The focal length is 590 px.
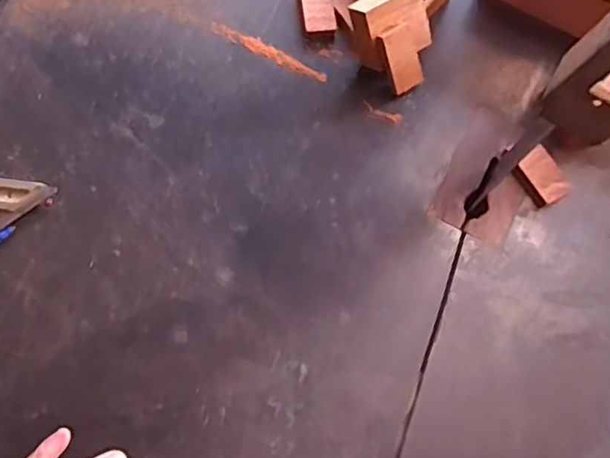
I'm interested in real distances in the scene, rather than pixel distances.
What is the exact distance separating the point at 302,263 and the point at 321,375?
82 millimetres

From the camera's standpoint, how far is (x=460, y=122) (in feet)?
1.659

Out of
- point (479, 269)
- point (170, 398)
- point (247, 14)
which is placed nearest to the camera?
point (170, 398)

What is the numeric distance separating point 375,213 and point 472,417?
16.1 centimetres

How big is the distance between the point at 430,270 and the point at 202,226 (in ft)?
0.589

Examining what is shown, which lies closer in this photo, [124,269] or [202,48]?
[124,269]

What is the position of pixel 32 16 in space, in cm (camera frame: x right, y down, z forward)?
(-25.1, -19.6, 51.0)

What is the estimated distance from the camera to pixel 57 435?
1.265 feet

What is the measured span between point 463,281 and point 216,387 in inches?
7.89

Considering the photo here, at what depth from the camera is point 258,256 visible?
1.514 feet

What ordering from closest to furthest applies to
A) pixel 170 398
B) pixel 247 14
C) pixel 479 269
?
1. pixel 170 398
2. pixel 479 269
3. pixel 247 14

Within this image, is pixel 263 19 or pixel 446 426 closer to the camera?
pixel 446 426

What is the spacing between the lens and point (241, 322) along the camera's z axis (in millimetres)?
445

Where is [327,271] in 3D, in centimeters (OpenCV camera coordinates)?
(1.5, 3.1, 46.1)

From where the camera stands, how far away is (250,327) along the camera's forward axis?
0.445m

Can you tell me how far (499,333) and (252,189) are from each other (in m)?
0.215

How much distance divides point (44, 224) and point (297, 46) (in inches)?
10.31

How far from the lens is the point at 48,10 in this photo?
513 mm

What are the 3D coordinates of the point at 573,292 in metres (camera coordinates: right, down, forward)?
(0.198, 0.045, 0.467)

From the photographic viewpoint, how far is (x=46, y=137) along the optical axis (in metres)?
0.476

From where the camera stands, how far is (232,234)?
1.527ft

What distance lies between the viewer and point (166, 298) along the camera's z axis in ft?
1.458
